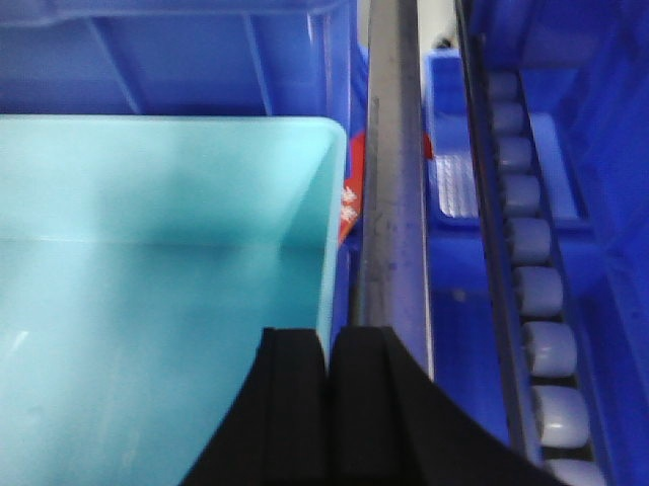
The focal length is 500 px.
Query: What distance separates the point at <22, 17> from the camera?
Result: 24.3cm.
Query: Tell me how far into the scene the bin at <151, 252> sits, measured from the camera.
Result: 32.8cm.
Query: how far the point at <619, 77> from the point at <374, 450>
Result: 37.8cm.
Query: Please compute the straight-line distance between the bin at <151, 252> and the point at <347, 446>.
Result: 27.4cm.
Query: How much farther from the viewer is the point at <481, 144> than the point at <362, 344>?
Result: 28.3cm.
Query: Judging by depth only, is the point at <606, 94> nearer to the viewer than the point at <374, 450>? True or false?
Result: False.
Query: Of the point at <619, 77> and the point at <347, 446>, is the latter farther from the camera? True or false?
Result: False.
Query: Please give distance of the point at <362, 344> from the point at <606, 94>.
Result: 36.1cm.
